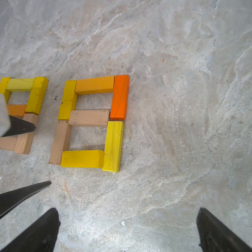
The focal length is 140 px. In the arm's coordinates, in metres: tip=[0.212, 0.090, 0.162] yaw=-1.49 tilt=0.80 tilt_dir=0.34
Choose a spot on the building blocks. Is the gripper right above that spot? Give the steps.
Building blocks: pixel (89, 117)
Spot straight below the gripper: (148, 194)
Error right in the picture ≈ -0.115 m
Error up in the picture ≈ 0.134 m
Picture right, in the arm's axes = (cos(yaw), sin(yaw)) = (cos(-1.49), sin(-1.49)) = (0.081, -0.997)
Picture up, in the arm's axes = (-sin(yaw), cos(yaw)) = (0.997, 0.081)
Move = error right · picture right + error up · picture up = -0.115 · (0.081, -0.997) + 0.134 · (0.997, 0.081) = (0.124, 0.126) m
Target = tip + move = (0.212, 0.090) + (0.124, 0.126) = (0.336, 0.216) m
Distance to move = √(0.124² + 0.126²) = 0.177 m
Lined up (within 0.02 m)? 0.177 ≥ 0.02, so no
